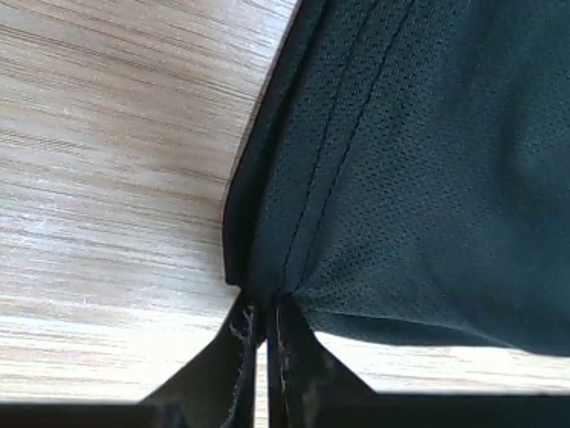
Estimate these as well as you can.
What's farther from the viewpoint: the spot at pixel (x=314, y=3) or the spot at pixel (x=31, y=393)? spot at pixel (x=31, y=393)
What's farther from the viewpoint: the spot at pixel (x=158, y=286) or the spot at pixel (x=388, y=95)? spot at pixel (x=158, y=286)
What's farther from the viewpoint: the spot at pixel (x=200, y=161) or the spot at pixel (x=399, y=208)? spot at pixel (x=399, y=208)
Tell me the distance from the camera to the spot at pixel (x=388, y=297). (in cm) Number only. 15.8
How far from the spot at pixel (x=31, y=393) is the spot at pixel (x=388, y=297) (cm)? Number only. 9.8
